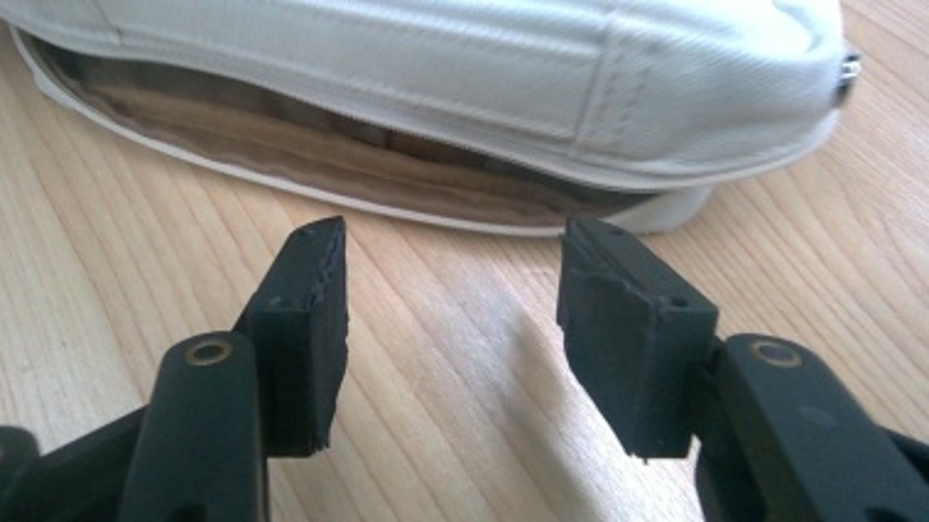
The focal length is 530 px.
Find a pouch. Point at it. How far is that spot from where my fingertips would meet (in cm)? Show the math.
Where the fingertips would meet: pixel (450, 258), depth ~ 11.2 cm
Pouch: pixel (442, 18), depth ~ 9.8 cm
Forward = object depth - fingertip depth = 9.8 - 11.2 = -1.4 cm
Right of the fingertips ~ -0.3 cm
Down from the fingertips ~ -4.5 cm
Distance = sqrt(forward**2 + right**2 + down**2) = sqrt((-1.4)**2 + (-0.3)**2 + (-4.5)**2) = 4.7 cm
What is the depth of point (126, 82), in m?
0.157
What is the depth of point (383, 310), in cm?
13.2
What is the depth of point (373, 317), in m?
0.131
